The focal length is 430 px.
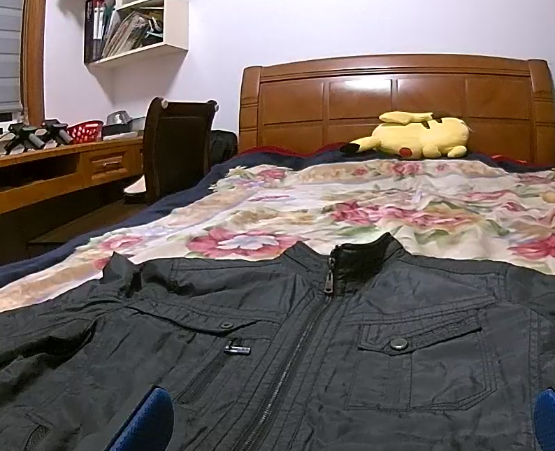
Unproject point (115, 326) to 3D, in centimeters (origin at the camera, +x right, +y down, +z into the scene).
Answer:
(-16.3, 9.6, 40.2)

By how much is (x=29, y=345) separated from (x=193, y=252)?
1.242 ft

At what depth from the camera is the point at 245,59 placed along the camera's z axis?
1997 millimetres

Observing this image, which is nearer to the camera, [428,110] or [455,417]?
[455,417]

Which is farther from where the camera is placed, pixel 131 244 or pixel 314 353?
pixel 131 244

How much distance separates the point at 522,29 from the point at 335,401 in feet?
6.291

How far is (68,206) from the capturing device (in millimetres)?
1562

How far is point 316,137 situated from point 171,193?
699 millimetres

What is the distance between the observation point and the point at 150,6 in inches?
74.69

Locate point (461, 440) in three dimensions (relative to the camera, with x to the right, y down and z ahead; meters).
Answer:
(0.101, 0.123, 0.208)

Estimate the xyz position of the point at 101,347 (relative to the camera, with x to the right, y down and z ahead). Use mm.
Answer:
(-169, 109, 372)

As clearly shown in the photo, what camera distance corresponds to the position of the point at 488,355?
0.290 metres

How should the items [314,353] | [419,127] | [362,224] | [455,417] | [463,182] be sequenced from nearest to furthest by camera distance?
[455,417], [314,353], [362,224], [463,182], [419,127]

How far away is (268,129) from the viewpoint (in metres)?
1.914

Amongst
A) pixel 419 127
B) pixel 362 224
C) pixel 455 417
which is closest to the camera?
pixel 455 417

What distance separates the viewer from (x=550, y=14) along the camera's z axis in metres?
1.494

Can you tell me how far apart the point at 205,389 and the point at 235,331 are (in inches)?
3.76

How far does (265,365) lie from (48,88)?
2.000m

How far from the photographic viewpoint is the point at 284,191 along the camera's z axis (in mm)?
1262

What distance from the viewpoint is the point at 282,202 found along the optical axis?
111.0 cm

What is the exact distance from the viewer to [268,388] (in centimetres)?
30.3

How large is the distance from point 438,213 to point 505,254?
0.299 meters

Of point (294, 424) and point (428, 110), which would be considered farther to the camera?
point (428, 110)
